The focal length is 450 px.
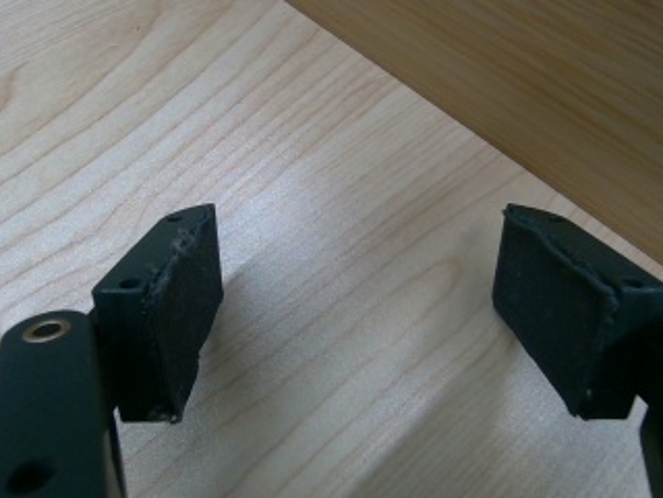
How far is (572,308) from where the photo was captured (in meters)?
0.070

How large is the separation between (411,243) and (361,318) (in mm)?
23

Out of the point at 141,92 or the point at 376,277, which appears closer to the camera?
the point at 376,277

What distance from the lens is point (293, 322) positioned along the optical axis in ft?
0.333

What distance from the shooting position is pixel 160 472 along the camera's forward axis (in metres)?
0.089

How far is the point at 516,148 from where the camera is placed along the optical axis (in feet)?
0.384

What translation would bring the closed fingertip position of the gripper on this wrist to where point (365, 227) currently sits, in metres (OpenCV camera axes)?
(-0.001, -0.007, 0.001)

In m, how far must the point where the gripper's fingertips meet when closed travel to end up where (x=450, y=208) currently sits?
0.024

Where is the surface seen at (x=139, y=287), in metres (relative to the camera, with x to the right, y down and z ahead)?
(-0.027, 0.005, 0.062)

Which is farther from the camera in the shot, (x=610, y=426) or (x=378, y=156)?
(x=378, y=156)

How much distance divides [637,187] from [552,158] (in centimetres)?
2.0

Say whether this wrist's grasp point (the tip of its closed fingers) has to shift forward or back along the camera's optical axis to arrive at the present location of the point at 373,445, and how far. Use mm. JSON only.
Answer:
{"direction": "back", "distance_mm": 21}

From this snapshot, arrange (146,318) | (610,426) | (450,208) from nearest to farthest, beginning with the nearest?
(146,318) < (610,426) < (450,208)

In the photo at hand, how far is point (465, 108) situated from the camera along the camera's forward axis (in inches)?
4.77

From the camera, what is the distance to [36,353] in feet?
0.188

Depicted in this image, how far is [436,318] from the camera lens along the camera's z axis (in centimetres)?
10.2

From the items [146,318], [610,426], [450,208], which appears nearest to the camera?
[146,318]

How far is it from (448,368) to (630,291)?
0.045 meters

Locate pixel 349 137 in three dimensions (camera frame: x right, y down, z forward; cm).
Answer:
(0.5, -3.0, 12.4)

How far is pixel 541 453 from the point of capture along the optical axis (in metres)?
0.091

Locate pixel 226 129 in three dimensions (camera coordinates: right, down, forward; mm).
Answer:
(-29, -33, 124)

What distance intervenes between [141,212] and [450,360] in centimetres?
8.2

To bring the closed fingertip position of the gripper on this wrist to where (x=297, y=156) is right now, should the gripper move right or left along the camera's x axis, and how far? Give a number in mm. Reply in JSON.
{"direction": "left", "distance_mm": 19}

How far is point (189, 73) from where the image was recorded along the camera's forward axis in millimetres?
133

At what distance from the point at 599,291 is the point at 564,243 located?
0.039ft

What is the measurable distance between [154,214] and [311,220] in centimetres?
4.0

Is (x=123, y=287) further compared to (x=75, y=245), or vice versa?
(x=75, y=245)
